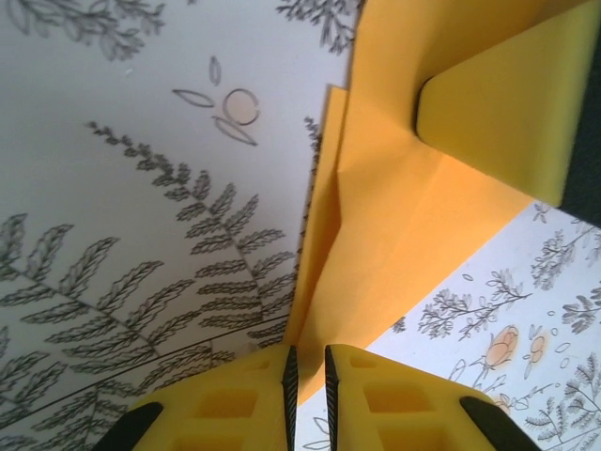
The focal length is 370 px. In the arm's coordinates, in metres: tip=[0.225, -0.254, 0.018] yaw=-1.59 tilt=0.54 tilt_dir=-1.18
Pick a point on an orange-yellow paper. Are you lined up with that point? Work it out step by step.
Orange-yellow paper: pixel (401, 211)
Going straight down, the gripper lands at: (301, 350)
Gap right in the picture ≈ 0.031 m
Gap up in the picture ≈ 0.035 m
Picture right, in the arm's axes = (cos(yaw), sin(yaw)) = (cos(-1.59), sin(-1.59)) = (-0.019, -1.000)
Picture up, in the arm's axes = (-sin(yaw), cos(yaw)) = (1.000, -0.019)
Move = gap right × picture right + gap up × picture up = 0.031 × (-0.019, -1.000) + 0.035 × (1.000, -0.019) = (0.034, -0.032) m
Target = tip + move = (0.225, -0.254) + (0.034, -0.032) = (0.259, -0.286) m
Distance to move = √(0.034² + (-0.032)²) = 0.047 m
Lined up (within 0.02 m)? 0.047 ≥ 0.02, so no
